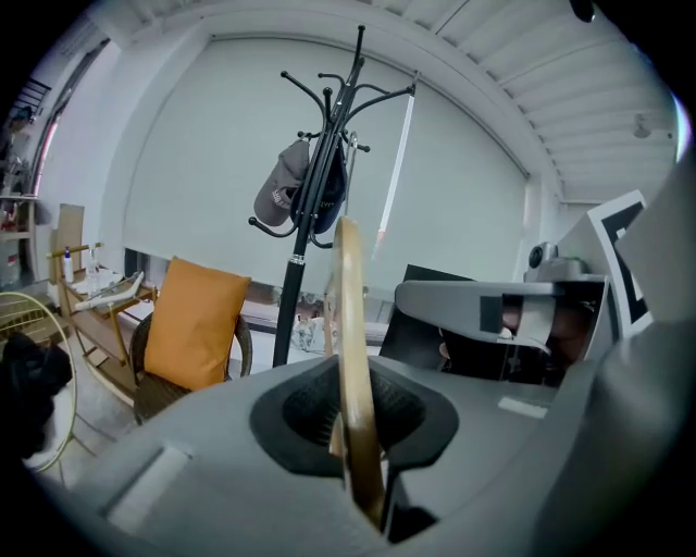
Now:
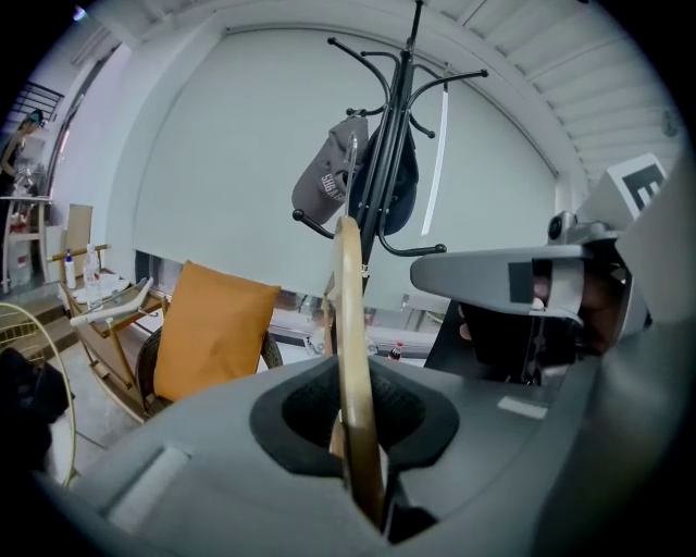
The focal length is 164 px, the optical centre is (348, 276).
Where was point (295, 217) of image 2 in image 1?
[250, 222]
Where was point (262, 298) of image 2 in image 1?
[236, 287]
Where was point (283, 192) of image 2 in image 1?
[255, 197]
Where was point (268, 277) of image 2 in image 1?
[243, 272]
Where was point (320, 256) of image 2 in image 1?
[287, 252]
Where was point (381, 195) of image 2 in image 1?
[312, 203]
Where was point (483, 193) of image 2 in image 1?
[442, 192]
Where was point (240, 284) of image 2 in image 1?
[218, 276]
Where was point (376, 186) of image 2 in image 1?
[309, 197]
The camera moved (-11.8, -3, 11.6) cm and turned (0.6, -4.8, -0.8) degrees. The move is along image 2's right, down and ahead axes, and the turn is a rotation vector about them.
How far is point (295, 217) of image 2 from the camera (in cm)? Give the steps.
In image 1: (250, 222)
Lens distortion: too large to triangulate
Estimated depth ≈ 26.3 cm
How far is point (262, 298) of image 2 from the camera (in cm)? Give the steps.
In image 1: (236, 287)
Lens distortion: too large to triangulate
Estimated depth ≈ 53.0 cm
